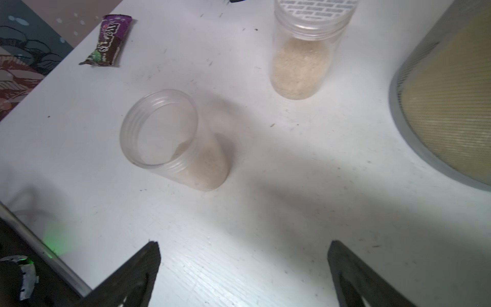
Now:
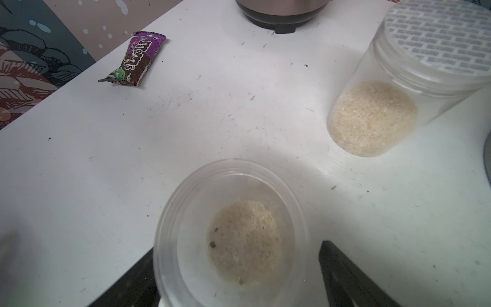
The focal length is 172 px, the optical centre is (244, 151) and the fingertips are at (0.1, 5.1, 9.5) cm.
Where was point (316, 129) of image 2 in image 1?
[262, 83]
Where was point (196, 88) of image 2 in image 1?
[163, 61]
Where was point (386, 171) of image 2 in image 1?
[314, 108]
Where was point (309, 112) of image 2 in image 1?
[256, 70]
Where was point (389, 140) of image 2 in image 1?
[308, 81]
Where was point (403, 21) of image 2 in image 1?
out of view
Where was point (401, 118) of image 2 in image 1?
[317, 63]
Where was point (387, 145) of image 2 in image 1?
[307, 86]
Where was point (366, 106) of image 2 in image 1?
[293, 57]
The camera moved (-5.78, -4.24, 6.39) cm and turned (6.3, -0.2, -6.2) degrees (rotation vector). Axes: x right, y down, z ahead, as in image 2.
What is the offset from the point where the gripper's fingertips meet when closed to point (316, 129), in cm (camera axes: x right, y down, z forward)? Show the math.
Match in image 1: (262, 83)
Lens distortion: small
With the camera's turn undone = (262, 83) rotated by (-6.3, 0.2, 6.2) degrees = (268, 106)
Parallax in x = 268 - 316 = -48 px
Pixels from centre = 268 - 244 = 24 px
Depth = (focal length · move right - pixels from centre · move ahead) / parallax = (172 · (-5.78) - 24 · 6.39) / (-48) = (-994.16 - 153.36) / (-48) = -1147.52 / (-48) = 23.9 cm
Right of the camera ≈ 10.2 cm
Down from the camera ≈ -2.9 cm
Offset = (right, down, depth) - fingertips = (10.2, -2.9, 23.9) - (0.1, 5.1, 9.5) = (10.1, -8.0, 14.4) cm
Is that point where the fingertips would close? no
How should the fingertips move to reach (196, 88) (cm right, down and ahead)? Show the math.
Match in image 1: (163, 61)
Lens distortion: small, but non-square pixels can throw off triangulation
Estimated depth ≈ 27.3 cm
Right of the camera ≈ -7.6 cm
Down from the camera ≈ -9.3 cm
Offset = (right, down, depth) - fingertips = (-7.6, -9.3, 27.3) - (0.1, 5.1, 9.5) = (-7.7, -14.4, 17.8) cm
Is that point where the fingertips would close? no
